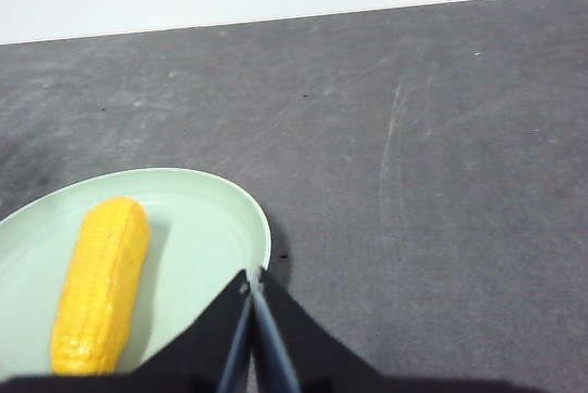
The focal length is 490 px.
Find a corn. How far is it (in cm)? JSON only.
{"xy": [96, 302], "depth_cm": 24.7}
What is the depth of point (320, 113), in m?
0.47
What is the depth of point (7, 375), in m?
0.26
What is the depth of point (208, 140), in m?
0.46
